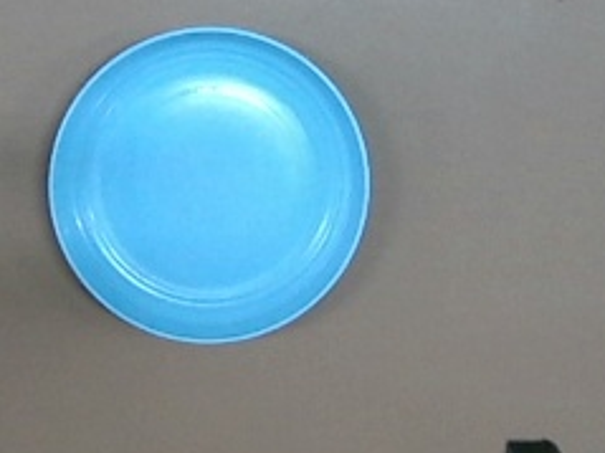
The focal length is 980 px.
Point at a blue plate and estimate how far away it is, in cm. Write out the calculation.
Pixel: (206, 186)
Endpoints: (49, 186), (370, 186)
Apparent span = 370 − 49 = 321 px
Actual span ≈ 19.9 cm
Distance = focal length × actual span / apparent span = 980 × 19.9 / 321 = 60.8 cm
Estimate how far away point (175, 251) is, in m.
0.625
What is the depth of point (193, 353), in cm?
63.6
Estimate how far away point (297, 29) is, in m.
0.626
